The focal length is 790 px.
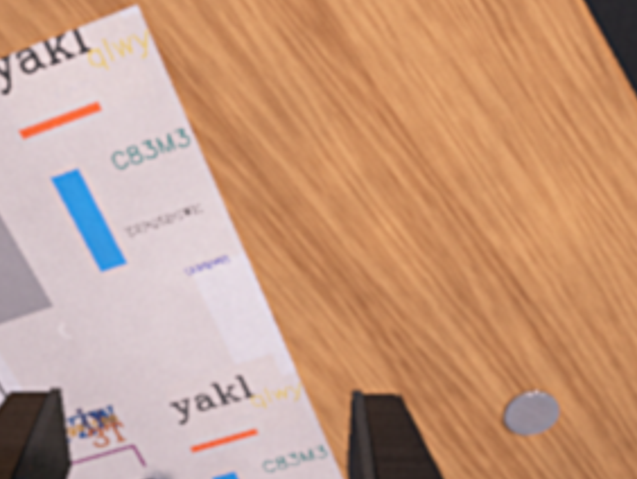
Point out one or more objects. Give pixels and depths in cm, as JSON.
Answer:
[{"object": "coin", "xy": [531, 412], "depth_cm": 27.4}]

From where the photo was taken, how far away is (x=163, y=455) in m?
0.277

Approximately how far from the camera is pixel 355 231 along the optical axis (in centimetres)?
24.1

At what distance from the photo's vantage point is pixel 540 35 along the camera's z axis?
8.56 inches

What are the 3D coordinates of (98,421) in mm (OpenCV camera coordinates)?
(-76, 63, 269)

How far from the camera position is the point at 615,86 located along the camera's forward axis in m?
0.225

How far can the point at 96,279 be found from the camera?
0.244 m

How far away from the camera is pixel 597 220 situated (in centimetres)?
24.4

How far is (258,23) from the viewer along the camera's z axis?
21.1 cm

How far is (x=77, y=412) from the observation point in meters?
0.267
